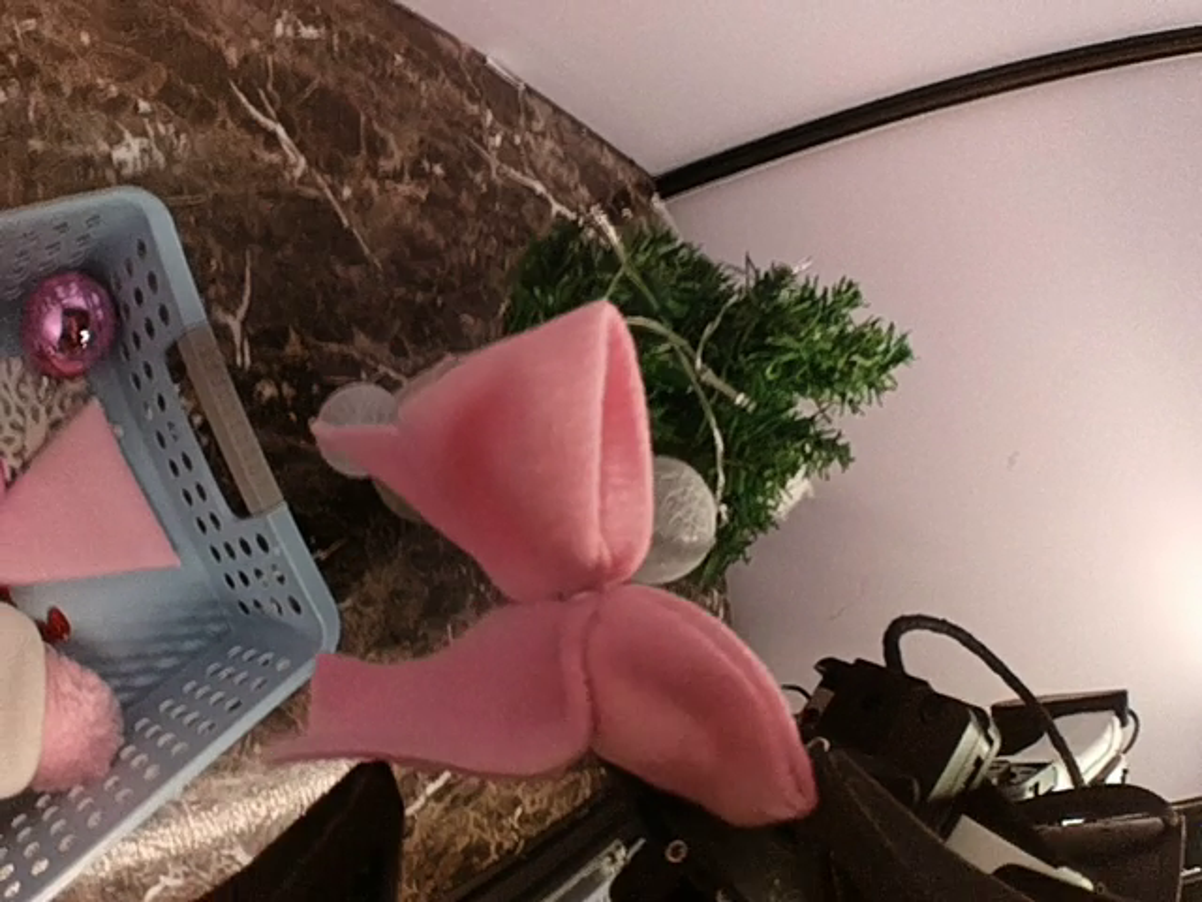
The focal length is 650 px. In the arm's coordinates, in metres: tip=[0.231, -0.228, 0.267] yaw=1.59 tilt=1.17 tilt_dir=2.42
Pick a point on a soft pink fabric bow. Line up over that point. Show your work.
Soft pink fabric bow: at (519, 451)
Going straight down, the gripper lands at: (116, 680)
Offset right in the picture ≈ -0.009 m, after correcting for the viewing angle (in raw pixels, the point is right of the landing spot)
Offset up in the picture ≈ 0.056 m
Picture right, in the arm's axes = (cos(yaw), sin(yaw)) = (cos(1.59), sin(1.59)) = (-0.019, 1.000)
Picture up, in the arm's axes = (-sin(yaw), cos(yaw)) = (-1.000, -0.019)
Move = offset right × picture right + offset up × picture up = -0.009 × (-0.019, 1.000) + 0.056 × (-1.000, -0.019) = (-0.056, -0.010) m
Goal = tip + move = (0.231, -0.228) + (-0.056, -0.010) = (0.175, -0.238) m
Distance to move = √((-0.056)² + (-0.010)²) = 0.057 m
Already lined up (within 0.02 m)? 0.057 ≥ 0.02, so no
